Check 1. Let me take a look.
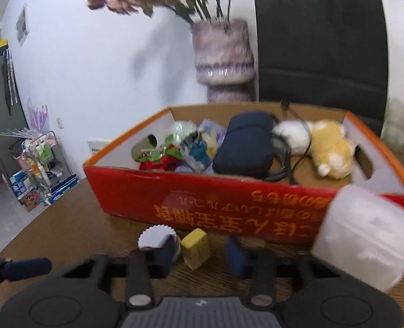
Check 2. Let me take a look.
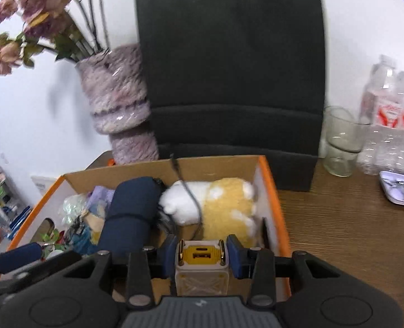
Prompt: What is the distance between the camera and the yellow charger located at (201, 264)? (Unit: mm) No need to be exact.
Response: 115 mm

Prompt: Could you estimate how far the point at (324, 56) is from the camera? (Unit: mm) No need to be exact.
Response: 180 mm

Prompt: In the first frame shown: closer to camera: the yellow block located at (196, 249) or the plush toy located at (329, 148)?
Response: the yellow block

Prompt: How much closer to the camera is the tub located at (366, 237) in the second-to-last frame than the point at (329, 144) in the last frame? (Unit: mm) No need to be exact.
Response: 216 mm

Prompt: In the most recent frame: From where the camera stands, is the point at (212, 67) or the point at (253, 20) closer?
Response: the point at (253, 20)

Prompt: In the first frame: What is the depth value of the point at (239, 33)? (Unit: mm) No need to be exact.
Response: 349 mm

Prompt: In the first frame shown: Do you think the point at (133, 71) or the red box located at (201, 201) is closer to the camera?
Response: the red box located at (201, 201)

